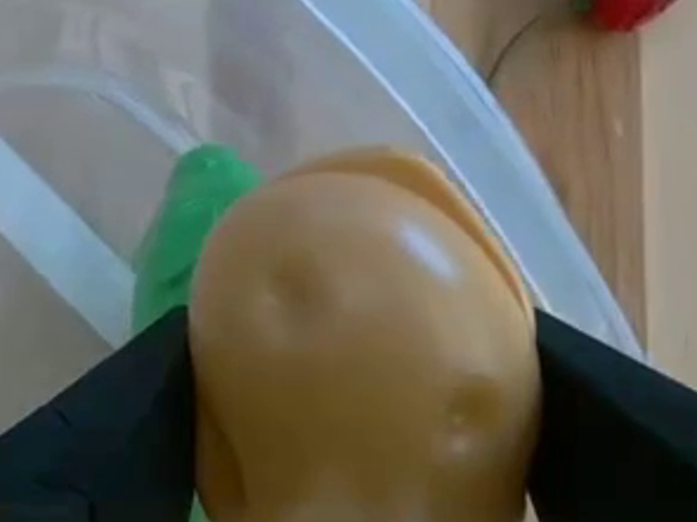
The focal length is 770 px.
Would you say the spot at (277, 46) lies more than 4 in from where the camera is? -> Yep
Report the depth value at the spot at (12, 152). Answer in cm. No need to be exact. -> 14 cm.
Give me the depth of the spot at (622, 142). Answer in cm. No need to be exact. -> Estimated at 16 cm.
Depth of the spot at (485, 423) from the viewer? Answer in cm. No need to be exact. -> Roughly 8 cm.
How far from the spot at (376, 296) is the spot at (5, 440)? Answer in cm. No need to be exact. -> Roughly 4 cm.
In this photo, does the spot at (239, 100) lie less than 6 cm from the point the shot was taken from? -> Nope
